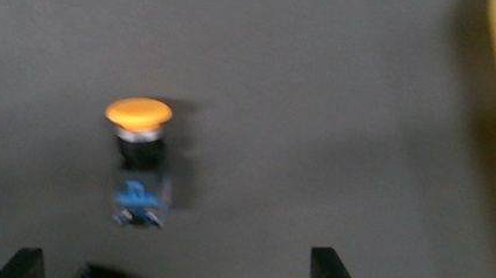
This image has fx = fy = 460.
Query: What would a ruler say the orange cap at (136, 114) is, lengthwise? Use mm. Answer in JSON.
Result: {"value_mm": 41}
